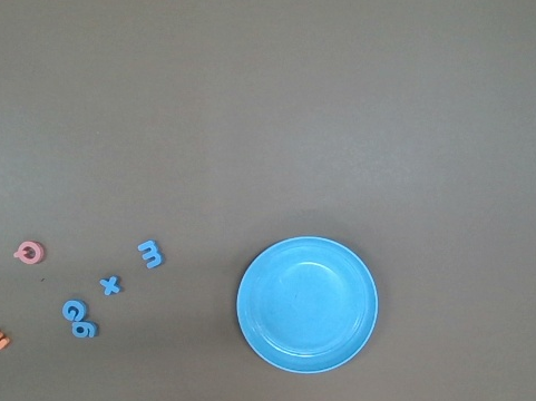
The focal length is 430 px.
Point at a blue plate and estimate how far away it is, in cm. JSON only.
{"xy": [308, 301], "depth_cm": 62.5}
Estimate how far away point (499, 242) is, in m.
0.62
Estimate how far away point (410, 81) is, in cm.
58.3
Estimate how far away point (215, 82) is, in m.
0.58
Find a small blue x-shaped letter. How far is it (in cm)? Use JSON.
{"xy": [109, 286], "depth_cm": 61.8}
